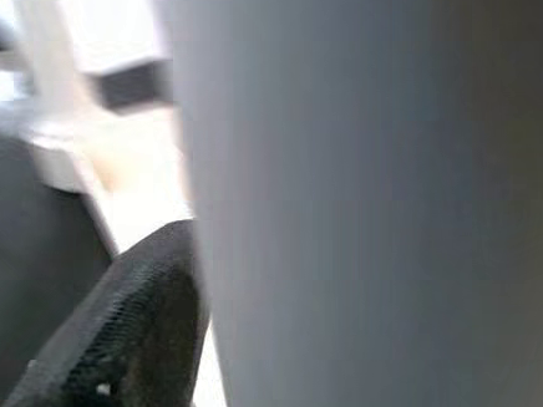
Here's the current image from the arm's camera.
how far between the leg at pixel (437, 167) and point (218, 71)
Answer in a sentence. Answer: It comes to 2.6 cm.
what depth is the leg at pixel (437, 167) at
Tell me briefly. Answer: Maybe 4.5 cm.
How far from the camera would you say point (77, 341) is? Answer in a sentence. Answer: It's roughly 6.6 cm from the lens.
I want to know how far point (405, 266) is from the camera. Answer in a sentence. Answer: It's roughly 5.2 cm from the lens.
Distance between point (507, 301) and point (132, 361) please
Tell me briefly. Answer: Looks like 4.6 cm.
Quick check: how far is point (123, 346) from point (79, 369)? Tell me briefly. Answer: About 0.6 cm apart.
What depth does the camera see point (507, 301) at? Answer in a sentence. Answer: The camera is 5.1 cm from point (507, 301).
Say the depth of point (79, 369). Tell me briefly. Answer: Looks like 6.3 cm.
